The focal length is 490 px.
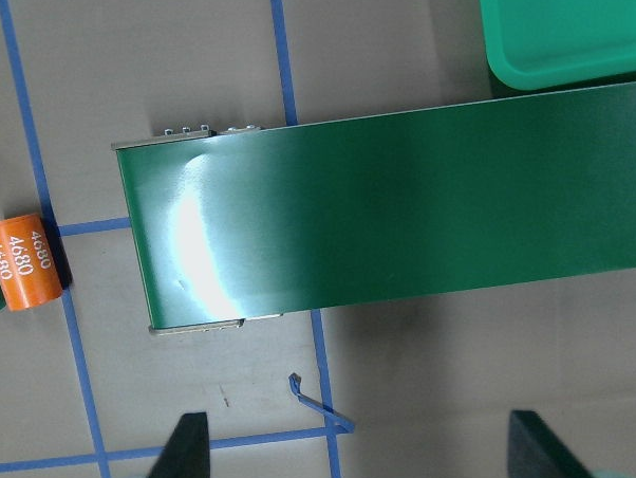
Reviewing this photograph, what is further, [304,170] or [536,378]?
[536,378]

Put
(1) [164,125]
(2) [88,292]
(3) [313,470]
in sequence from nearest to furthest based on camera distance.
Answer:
(1) [164,125] → (2) [88,292] → (3) [313,470]

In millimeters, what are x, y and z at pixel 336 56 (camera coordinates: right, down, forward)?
(17, -164, 439)

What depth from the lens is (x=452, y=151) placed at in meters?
0.38

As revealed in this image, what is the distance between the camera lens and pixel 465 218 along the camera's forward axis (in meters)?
0.39

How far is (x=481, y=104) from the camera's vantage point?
37.4 cm

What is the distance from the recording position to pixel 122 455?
0.51 meters

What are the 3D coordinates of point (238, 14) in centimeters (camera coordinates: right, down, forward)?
(-7.1, -19.9, 43.3)

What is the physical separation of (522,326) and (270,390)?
260mm

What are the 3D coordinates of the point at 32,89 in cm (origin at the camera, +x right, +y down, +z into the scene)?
(-25.8, -13.5, 44.4)

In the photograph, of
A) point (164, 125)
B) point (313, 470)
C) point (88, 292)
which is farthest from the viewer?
point (313, 470)

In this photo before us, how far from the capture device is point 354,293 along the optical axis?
40.0 centimetres

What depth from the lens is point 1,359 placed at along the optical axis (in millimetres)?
491

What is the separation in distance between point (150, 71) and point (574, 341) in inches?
18.96

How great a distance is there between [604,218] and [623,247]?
0.100ft

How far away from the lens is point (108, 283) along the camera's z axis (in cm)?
47.7

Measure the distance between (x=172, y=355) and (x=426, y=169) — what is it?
30.6cm

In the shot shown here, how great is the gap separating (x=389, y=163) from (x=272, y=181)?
9.3 cm

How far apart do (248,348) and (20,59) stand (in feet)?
1.11

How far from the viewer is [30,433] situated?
0.51 metres

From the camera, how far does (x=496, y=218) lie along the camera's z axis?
39.0 cm

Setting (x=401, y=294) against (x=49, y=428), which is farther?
(x=49, y=428)

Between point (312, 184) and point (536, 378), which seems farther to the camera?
point (536, 378)
